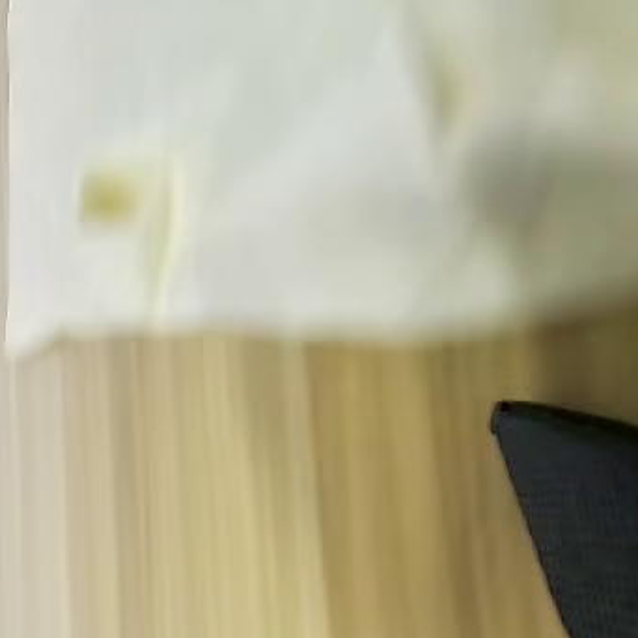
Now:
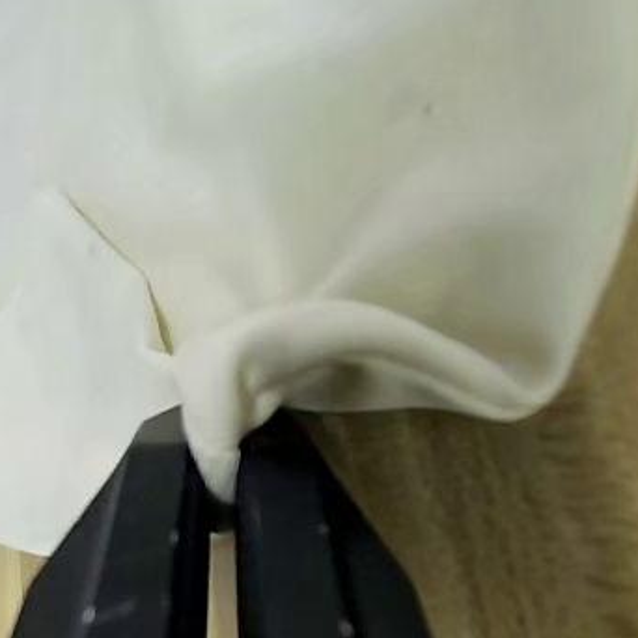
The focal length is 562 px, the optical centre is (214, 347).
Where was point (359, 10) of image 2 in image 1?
out of view
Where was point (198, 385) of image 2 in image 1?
moved
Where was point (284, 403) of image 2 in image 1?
moved
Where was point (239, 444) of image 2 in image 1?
moved
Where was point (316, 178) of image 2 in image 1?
out of view
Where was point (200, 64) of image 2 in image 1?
out of view
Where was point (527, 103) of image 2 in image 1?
out of view
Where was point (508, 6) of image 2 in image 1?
out of view
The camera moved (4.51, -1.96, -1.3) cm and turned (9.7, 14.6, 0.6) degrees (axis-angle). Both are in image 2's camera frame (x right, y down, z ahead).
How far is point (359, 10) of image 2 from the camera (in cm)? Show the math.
Match in image 1: out of view, so can't triangulate
Estimated depth: about 9.1 cm
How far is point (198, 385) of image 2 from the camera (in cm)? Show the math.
Match in image 1: it moved, so can't triangulate
Estimated depth: about 7.5 cm
